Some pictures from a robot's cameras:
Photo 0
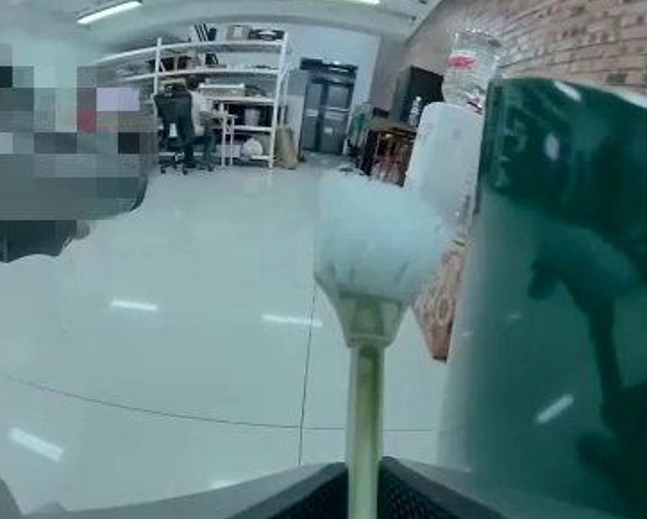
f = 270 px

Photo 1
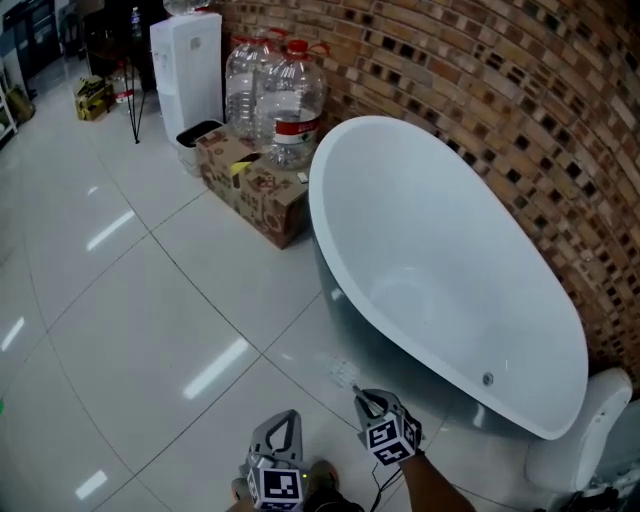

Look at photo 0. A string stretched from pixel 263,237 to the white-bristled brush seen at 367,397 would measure 153.7cm.
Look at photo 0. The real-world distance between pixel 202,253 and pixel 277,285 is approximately 48.2cm.
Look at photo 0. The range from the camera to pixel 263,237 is 158.1cm.
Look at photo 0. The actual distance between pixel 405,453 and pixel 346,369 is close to 28.7cm.
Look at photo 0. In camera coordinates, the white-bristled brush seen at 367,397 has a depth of 9.7cm.
